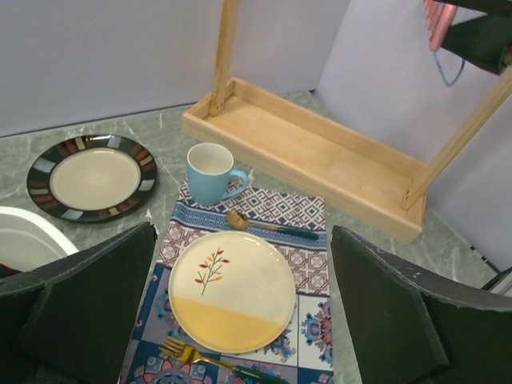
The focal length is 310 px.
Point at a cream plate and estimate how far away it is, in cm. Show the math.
Position in the image: (232, 284)
Edges: (169, 292), (294, 292)
Size in the image = 294 - 169 = 125 px
True size ≈ 20.5 cm
Depth = focal length × true size / size in the image = 310 × 20.5 / 125 = 50.8 cm
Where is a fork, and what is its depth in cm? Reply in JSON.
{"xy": [173, 347], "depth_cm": 44.3}
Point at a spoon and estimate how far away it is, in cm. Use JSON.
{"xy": [237, 219], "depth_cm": 58.9}
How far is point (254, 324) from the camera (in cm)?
48.4
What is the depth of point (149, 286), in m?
0.490
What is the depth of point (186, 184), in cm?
64.0
